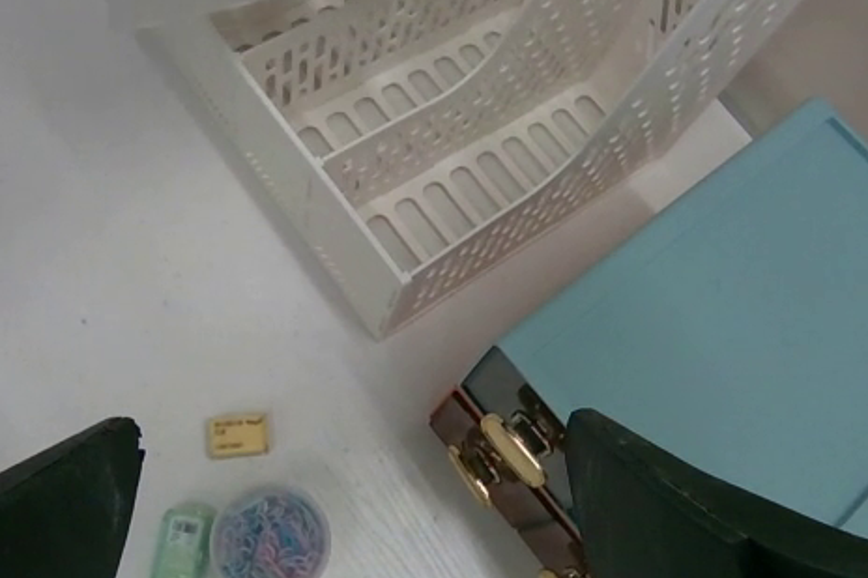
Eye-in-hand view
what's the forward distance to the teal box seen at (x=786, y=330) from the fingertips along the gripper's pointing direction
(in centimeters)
13.1 centimeters or so.
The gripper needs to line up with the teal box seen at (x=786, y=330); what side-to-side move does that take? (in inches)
7.5 inches right.
